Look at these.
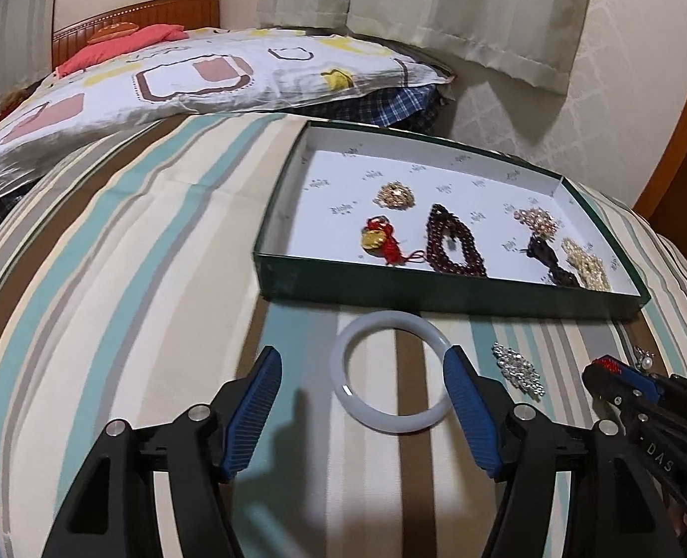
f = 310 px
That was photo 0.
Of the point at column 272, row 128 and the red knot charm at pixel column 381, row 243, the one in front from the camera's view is the red knot charm at pixel column 381, row 243.
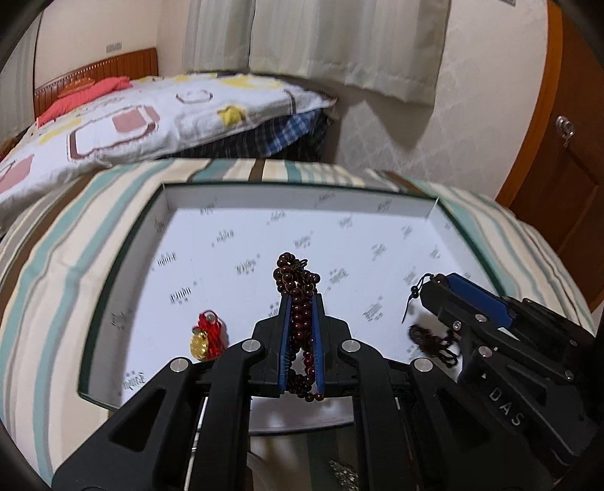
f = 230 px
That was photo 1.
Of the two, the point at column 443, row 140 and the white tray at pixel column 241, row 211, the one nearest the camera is the white tray at pixel column 241, row 211.
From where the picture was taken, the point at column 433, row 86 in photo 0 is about 31 inches away.
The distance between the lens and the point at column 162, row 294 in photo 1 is 6 inches.
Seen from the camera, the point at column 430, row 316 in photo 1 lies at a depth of 7 inches.
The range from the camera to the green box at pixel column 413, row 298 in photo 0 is 7 inches.
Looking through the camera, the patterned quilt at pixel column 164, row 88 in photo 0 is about 17 inches away.
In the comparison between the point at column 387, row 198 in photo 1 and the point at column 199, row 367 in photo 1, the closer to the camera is the point at column 199, row 367 in photo 1.
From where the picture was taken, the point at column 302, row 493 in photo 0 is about 4 inches away.
